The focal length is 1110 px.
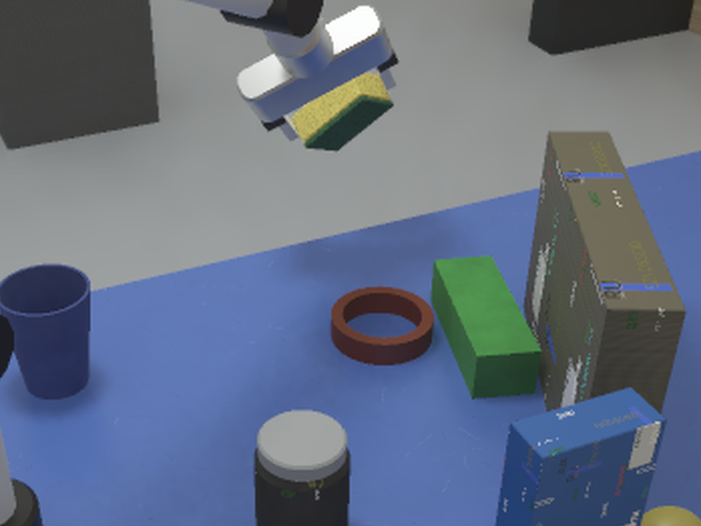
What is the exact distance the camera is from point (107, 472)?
0.906 meters

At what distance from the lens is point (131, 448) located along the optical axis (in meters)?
0.932

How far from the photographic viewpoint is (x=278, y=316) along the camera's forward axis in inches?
43.53

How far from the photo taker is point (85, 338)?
0.971 m

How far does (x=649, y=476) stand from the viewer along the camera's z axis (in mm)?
752

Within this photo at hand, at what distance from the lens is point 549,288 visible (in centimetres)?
99.7

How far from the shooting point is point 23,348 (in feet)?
3.111

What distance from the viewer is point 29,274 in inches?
38.75

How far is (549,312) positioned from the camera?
99.4 cm
